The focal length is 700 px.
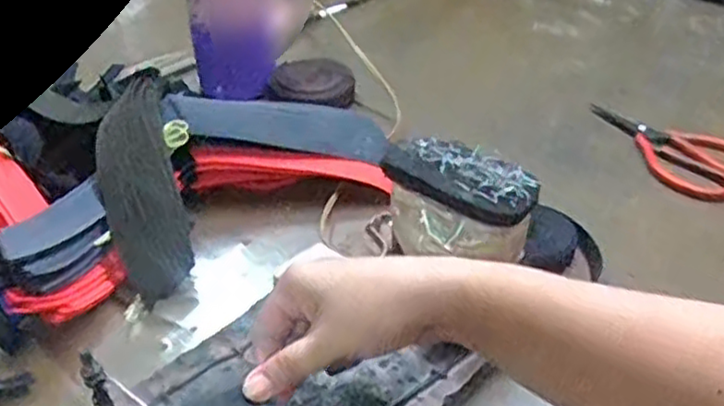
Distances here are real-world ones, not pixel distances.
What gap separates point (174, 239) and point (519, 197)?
0.267 metres

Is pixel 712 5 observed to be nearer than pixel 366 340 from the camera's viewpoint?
No

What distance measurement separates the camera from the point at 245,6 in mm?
743

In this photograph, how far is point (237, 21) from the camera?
74.8 centimetres

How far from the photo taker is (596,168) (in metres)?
0.674

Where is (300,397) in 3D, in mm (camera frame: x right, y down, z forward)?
(-37, 116, 417)

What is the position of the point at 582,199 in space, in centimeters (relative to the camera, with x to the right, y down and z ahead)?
(22.7, -0.3, 71.8)

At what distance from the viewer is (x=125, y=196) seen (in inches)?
20.91

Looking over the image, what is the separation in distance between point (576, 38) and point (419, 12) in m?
0.370

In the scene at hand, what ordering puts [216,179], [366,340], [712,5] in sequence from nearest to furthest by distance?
[366,340], [216,179], [712,5]

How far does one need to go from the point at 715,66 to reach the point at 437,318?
816 millimetres

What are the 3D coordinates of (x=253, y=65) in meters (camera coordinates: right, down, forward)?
(-0.121, -0.153, 0.776)

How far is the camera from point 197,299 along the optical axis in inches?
20.83

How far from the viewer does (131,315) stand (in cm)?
50.5

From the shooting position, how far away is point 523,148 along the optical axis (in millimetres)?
736

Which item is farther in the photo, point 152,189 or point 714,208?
point 714,208

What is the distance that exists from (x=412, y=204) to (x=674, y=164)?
1.078ft

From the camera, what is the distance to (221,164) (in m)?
0.598

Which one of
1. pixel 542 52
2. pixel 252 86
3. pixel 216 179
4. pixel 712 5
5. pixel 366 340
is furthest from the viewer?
pixel 542 52

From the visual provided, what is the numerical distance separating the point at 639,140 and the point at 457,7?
2.279ft

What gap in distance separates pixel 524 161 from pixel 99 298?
448mm

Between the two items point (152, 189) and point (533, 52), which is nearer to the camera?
point (152, 189)

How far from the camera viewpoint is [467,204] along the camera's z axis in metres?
0.416
